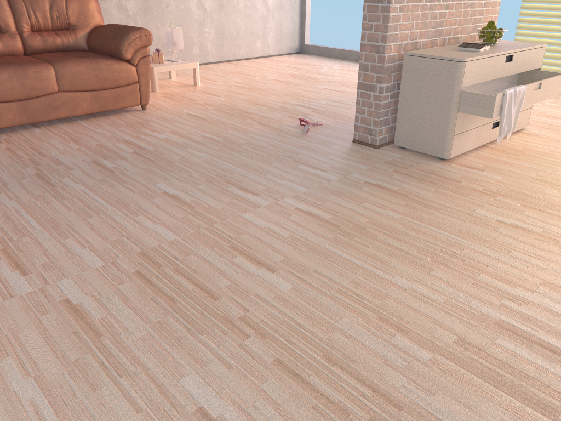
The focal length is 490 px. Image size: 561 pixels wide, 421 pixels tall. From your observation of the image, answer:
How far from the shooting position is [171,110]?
13.5 feet

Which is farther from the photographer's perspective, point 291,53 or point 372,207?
point 291,53

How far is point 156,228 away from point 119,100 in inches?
83.8

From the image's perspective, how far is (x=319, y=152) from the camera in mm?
3151

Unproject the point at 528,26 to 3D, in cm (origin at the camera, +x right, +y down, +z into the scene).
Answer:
(256, -189, 500)

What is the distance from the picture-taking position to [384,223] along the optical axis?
2225 mm

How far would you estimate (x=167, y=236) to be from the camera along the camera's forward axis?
2.10 m

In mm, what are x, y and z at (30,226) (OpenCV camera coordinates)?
(-1118, 70, 2176)

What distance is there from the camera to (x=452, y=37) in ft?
11.2

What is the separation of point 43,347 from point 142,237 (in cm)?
70

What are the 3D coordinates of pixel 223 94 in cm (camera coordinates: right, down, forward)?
(-56, -113, 473)

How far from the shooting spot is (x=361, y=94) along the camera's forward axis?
3192 millimetres

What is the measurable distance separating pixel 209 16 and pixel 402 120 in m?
3.95

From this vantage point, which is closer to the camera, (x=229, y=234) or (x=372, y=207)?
(x=229, y=234)

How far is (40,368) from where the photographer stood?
138 cm

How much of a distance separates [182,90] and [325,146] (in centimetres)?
220

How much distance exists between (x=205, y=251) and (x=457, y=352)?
40.1 inches

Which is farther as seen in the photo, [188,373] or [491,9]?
[491,9]

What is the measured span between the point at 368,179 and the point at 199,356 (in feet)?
5.26

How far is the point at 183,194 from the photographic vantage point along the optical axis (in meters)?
2.51

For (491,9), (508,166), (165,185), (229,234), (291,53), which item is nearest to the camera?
(229,234)

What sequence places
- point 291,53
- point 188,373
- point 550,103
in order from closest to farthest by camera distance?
point 188,373
point 550,103
point 291,53

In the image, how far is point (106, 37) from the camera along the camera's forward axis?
13.1 ft
